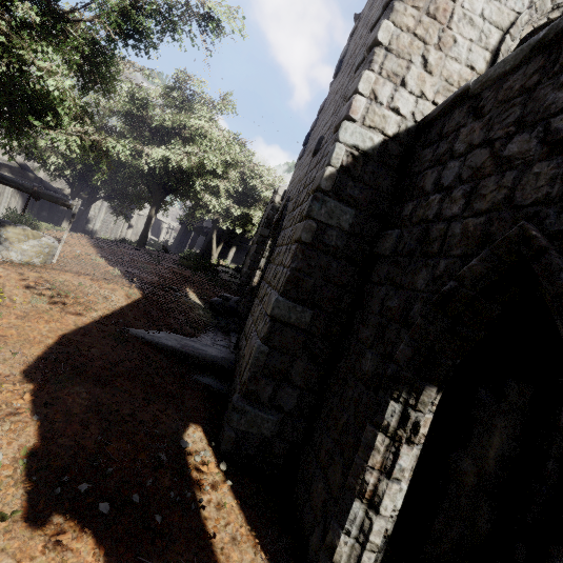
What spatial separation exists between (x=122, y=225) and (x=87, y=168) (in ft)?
56.6

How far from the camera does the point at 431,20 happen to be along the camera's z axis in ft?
16.8

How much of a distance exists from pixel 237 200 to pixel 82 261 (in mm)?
16237

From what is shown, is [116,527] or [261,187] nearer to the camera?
[116,527]

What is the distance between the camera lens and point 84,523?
3.51 m

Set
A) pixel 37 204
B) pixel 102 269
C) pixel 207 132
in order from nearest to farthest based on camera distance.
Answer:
1. pixel 102 269
2. pixel 207 132
3. pixel 37 204

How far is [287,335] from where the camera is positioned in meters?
5.17

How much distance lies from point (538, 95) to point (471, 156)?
30.1 inches

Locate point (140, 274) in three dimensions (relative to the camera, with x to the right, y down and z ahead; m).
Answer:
(-4.47, -0.28, 10.80)

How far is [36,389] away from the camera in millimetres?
4609

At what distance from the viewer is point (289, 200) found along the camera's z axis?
8.71 metres

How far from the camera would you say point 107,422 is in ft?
14.9

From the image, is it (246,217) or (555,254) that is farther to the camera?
(246,217)

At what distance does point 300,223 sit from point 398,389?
2.97 metres

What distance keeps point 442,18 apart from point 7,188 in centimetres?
2131

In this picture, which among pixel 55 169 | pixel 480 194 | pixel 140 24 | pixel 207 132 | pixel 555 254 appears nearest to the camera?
pixel 555 254

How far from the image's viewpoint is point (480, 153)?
341 cm

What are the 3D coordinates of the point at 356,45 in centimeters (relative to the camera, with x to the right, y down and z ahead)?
(169, -534, 727)

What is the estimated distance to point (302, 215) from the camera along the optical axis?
5.83m

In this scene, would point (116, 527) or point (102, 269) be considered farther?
point (102, 269)

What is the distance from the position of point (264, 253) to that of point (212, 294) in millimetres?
4197

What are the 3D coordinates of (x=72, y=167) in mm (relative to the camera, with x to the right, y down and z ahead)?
(-10749, -5904, 17231)

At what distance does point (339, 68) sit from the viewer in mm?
8659
